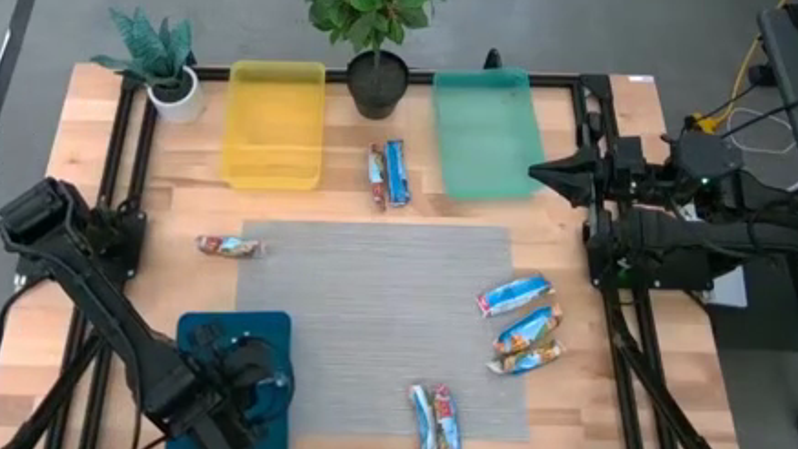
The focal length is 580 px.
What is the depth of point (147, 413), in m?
0.627
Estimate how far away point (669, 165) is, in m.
0.721
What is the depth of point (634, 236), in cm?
91.8
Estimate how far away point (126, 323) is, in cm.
63.5
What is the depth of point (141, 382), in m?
0.629
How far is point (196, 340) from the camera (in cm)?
81.9
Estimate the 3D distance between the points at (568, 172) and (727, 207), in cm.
19.4
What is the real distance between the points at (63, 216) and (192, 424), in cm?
28.3
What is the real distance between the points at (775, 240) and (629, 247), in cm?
20.2
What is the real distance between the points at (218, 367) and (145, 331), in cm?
14.9
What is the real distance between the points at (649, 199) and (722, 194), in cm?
8.8
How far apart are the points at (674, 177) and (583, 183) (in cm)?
10.6
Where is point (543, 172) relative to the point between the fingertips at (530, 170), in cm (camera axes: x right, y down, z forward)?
1.4, 0.2, -1.0
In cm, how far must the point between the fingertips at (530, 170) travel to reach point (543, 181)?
2.2
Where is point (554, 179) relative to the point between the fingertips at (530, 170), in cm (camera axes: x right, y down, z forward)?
2.7, 1.2, -1.6
